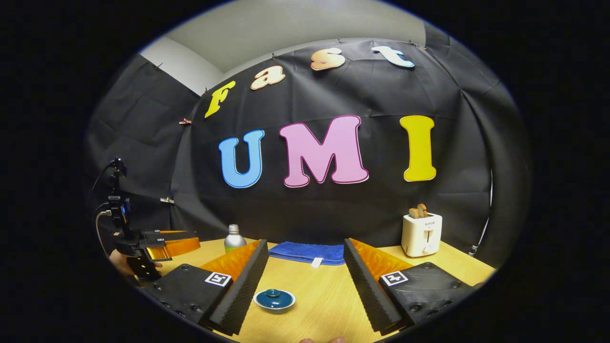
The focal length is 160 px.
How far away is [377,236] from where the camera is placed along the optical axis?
0.578 m

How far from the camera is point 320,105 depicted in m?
0.718

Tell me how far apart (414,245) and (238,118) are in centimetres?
121.1

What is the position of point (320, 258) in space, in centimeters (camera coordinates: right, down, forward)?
(5.0, 35.2, 49.7)

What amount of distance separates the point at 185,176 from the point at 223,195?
1.857 ft

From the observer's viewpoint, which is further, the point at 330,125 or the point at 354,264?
the point at 330,125

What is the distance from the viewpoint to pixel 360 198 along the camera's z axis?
60.4cm

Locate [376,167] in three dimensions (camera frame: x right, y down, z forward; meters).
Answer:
(0.283, -0.039, 0.583)

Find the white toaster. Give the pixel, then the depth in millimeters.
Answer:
(422, 228), 354 millimeters

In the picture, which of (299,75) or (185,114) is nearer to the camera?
(299,75)

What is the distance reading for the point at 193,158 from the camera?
104.0 centimetres

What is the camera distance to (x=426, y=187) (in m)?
0.488

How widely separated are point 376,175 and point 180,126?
5.552 ft

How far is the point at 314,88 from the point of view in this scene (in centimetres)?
75.7

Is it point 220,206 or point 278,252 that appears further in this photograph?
point 220,206

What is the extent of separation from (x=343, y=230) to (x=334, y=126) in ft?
1.754

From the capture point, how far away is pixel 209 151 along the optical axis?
957mm

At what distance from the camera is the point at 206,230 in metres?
0.894

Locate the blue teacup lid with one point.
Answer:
(275, 299)
